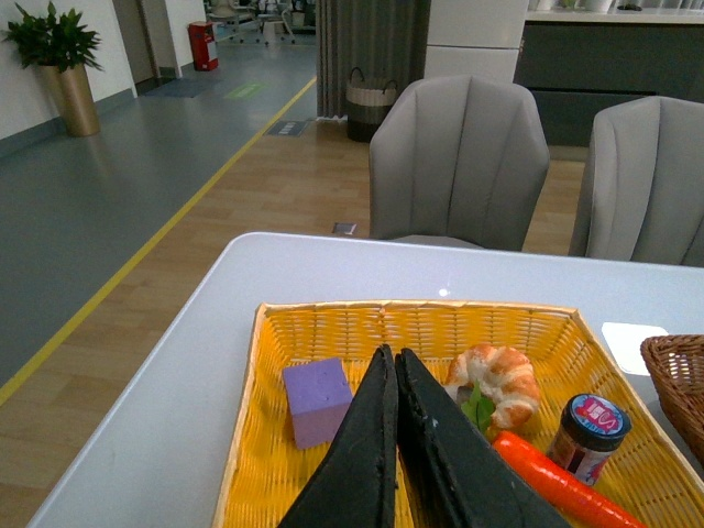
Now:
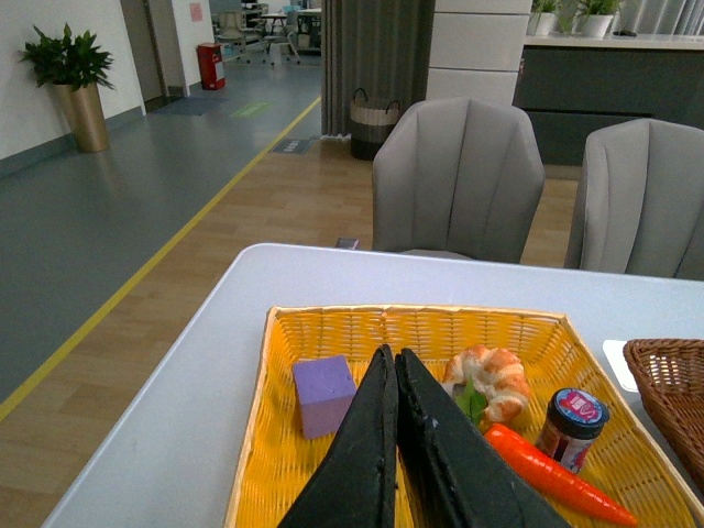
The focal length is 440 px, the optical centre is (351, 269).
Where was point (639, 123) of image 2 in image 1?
[649, 101]
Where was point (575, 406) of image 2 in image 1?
[593, 415]
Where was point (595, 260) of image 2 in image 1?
[602, 245]
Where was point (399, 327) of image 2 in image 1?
[399, 324]
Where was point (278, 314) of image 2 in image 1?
[268, 311]
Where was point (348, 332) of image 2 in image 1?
[343, 330]
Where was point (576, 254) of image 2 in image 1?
[583, 239]
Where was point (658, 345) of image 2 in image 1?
[678, 343]
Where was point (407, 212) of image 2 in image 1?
[406, 197]
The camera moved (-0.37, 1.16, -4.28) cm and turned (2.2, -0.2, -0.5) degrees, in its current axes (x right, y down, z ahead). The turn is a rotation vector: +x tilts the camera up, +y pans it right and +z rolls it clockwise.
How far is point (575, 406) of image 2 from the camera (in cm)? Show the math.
In image 1: (593, 415)
Lens distortion: small
Without the rotation = (593, 415) rotated by (-2.2, 0.2, 0.5) degrees = (597, 436)
Shift in y = 436 - 406 = 30 px
Pixels from centre = 436 - 269 = 167 px
Depth = (focal length * move down - pixels from centre * move ahead) / shift = (440 * 1.16 - 167 * (-4.28)) / 30 = (510.4 - (-714.76)) / 30 = 1225.16 / 30 = 40.8 cm
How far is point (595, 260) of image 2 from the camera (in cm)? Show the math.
In image 1: (602, 245)
Lens distortion: small
Without the rotation = (602, 245) rotated by (-2.2, 0.2, 0.5) degrees = (604, 264)
Shift in x = 604 - 595 = 9 px, too small to triangulate
Depth by eye ≈ 98.5 cm
